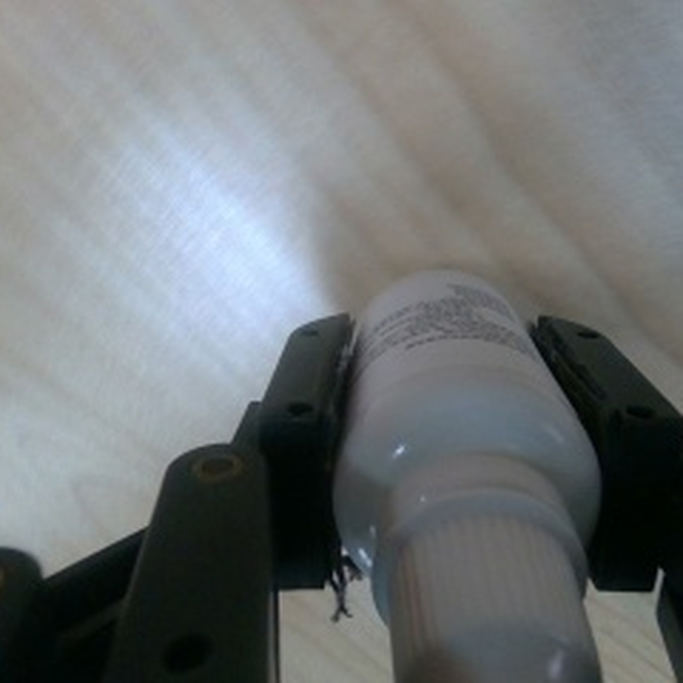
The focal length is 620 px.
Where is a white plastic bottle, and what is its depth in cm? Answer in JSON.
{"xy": [468, 470], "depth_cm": 6.5}
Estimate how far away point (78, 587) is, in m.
0.064
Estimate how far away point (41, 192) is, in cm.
11.4
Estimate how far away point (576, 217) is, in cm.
11.3
